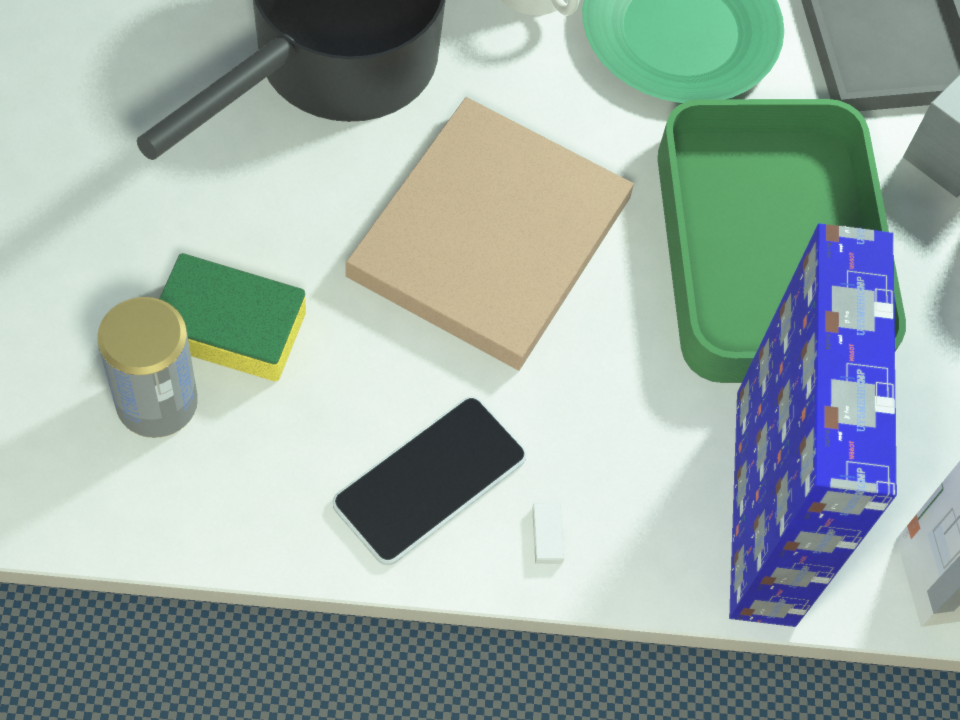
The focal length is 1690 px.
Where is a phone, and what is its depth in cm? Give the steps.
Pixel: (429, 480)
Endpoints: (356, 535), (501, 423)
Apparent size = √((501 − 356)² + (535 − 423)²) = 183 px
Real size ≈ 15.1 cm
Distance from the camera = focal length × real size ÷ apparent size = 1690 × 15.1 ÷ 183 = 139.4 cm
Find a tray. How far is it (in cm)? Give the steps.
Pixel: (756, 213)
Endpoints: (668, 247), (886, 220)
Apparent size = √((886 − 668)² + (247 − 220)²) = 220 px
Real size ≈ 18.8 cm
Distance from the camera = focal length × real size ÷ apparent size = 1690 × 18.8 ÷ 220 = 144.4 cm
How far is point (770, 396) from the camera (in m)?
1.270
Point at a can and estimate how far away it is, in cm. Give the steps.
Pixel: (148, 366)
Endpoints: (107, 377), (190, 356)
Apparent size = √((190 − 107)² + (377 − 356)²) = 86 px
Real size ≈ 6.4 cm
Distance from the camera = focal length × real size ÷ apparent size = 1690 × 6.4 ÷ 86 = 125.8 cm
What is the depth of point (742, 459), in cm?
135.4
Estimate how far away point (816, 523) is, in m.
1.140
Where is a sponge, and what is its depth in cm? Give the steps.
Pixel: (235, 315)
Endpoints: (160, 296), (295, 337)
Apparent size = √((295 − 160)² + (337 − 296)²) = 141 px
Real size ≈ 11.5 cm
Distance from the camera = focal length × real size ÷ apparent size = 1690 × 11.5 ÷ 141 = 137.8 cm
